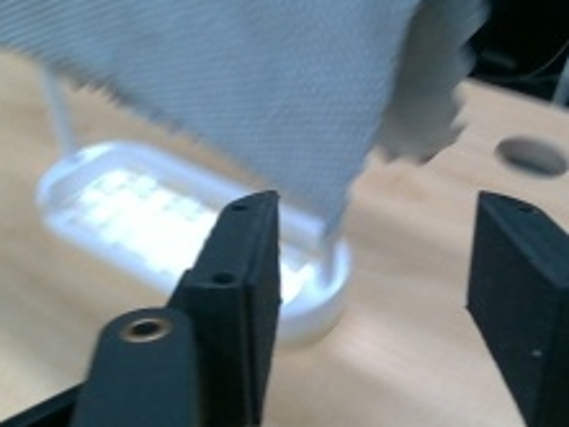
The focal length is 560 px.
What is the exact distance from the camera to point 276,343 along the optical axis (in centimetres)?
24.1

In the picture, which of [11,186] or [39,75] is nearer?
[11,186]

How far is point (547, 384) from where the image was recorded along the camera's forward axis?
0.244 ft

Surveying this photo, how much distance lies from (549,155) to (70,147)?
0.994ft

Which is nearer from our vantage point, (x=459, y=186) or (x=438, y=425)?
(x=438, y=425)

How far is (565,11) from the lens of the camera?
1698 millimetres

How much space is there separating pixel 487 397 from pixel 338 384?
0.206ft

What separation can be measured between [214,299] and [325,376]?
6.78 inches

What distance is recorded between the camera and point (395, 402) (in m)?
0.225

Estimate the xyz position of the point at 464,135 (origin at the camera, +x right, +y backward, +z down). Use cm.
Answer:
(12.9, -39.1, -5.6)

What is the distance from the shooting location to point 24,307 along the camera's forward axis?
0.861ft

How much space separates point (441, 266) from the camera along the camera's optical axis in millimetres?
287

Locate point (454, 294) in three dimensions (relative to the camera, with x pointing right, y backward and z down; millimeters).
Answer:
(84, -271, 40)

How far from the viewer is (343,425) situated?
0.217 meters

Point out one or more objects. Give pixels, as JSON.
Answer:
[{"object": "cloth", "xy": [173, 27]}]

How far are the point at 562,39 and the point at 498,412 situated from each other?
1.840 metres

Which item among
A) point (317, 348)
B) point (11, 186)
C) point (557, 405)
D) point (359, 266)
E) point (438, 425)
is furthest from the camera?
point (11, 186)

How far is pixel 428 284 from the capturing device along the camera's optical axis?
0.908 feet
